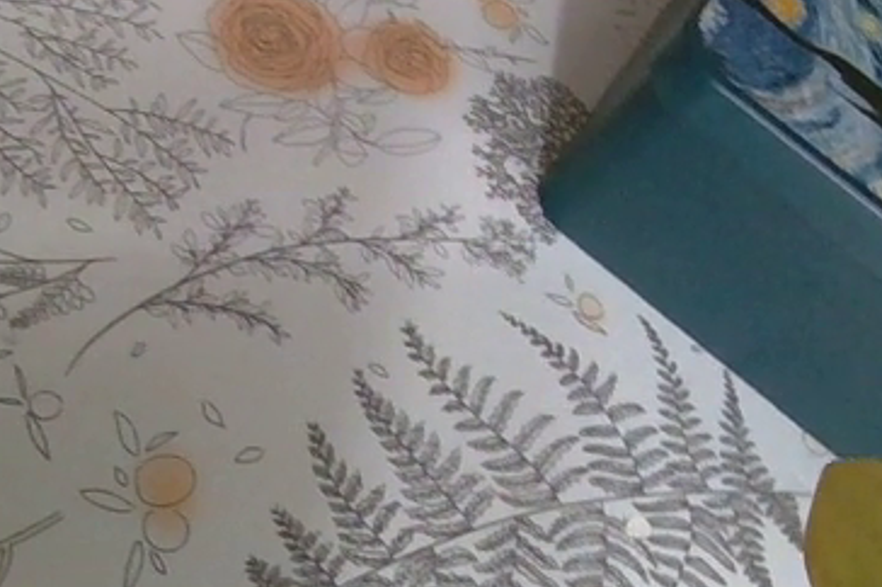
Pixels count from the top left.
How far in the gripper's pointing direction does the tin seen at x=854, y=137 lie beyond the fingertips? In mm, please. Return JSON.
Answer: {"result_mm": 127}
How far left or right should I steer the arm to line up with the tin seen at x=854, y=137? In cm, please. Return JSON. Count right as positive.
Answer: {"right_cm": 12.0}
